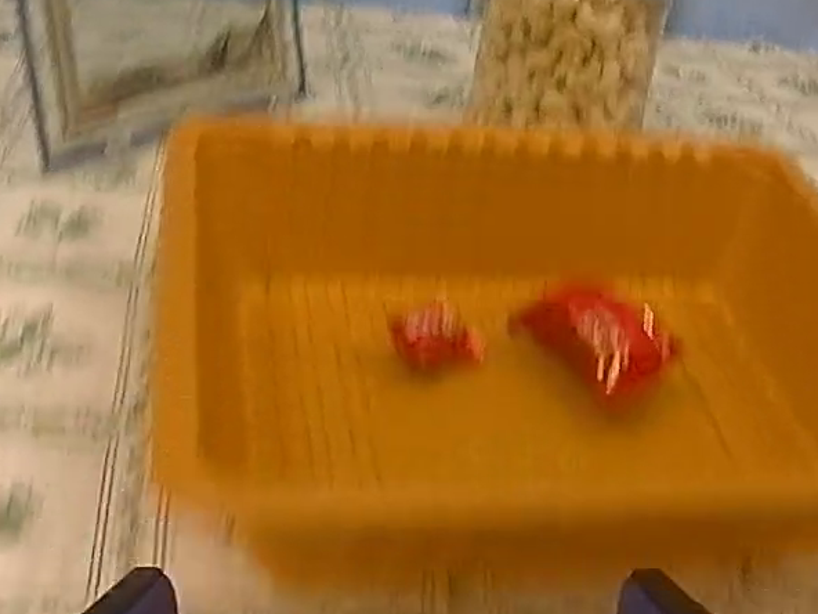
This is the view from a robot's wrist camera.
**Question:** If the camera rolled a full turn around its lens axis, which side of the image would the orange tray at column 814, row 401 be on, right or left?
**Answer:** right

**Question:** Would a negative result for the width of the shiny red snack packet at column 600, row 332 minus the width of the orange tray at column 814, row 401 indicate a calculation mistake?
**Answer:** no

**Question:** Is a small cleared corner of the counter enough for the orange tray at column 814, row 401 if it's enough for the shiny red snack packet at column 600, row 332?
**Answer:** no

